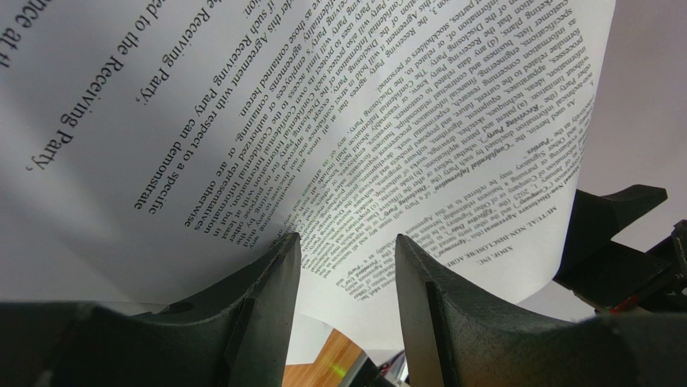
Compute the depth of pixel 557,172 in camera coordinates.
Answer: 17.0 cm
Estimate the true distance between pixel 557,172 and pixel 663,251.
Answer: 12.3 cm
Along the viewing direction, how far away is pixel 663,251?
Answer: 22.2 cm
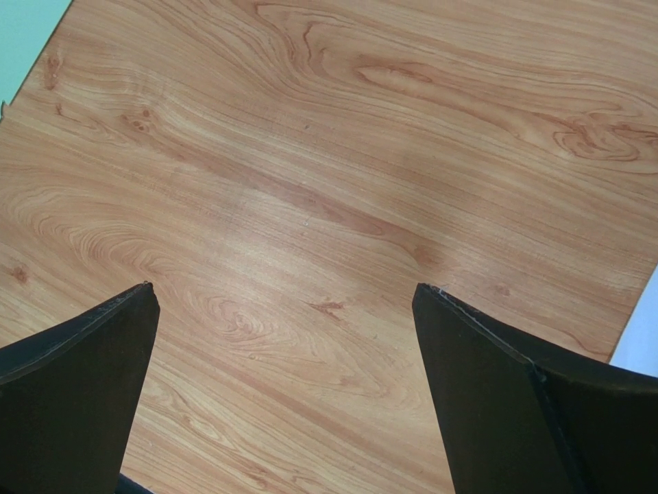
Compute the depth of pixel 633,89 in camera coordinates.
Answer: 26.7 cm
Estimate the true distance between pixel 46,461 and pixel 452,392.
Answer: 9.4 cm
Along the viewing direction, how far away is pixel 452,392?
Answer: 11.8 cm
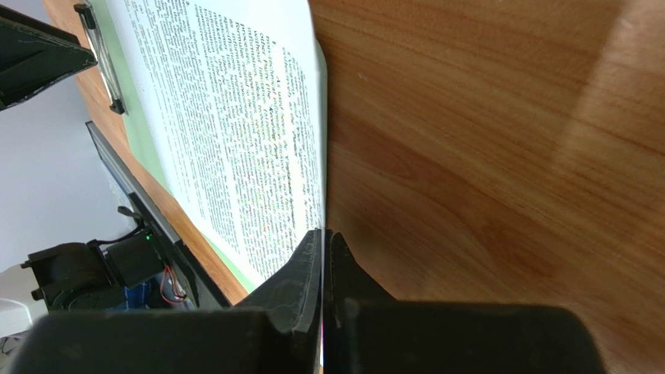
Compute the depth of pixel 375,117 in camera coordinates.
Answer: 11.2 cm
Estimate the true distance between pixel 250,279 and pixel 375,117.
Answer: 19.5 cm
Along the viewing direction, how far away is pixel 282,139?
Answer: 15.6 cm
